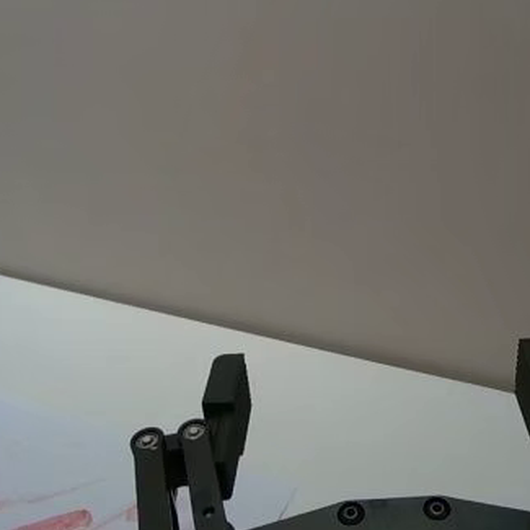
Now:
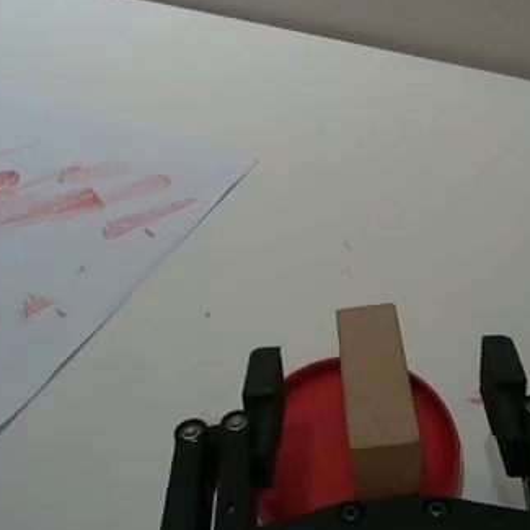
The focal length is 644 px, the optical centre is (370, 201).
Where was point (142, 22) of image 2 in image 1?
[172, 339]
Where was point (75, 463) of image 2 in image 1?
out of view
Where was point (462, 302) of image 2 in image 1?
out of view
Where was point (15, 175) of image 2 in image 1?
[87, 514]
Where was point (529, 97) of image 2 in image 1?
[504, 407]
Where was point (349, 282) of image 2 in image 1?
out of view
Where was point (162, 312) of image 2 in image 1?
out of view
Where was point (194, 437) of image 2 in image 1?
on the gripper
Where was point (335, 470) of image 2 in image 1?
out of view
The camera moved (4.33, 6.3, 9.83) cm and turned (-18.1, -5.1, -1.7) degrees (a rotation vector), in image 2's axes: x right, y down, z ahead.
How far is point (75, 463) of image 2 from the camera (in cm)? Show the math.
Match in image 1: out of view, so can't triangulate
Depth ≈ 19.7 cm
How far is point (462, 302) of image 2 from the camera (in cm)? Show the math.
Match in image 1: out of view, so can't triangulate
Depth ≈ 25.4 cm
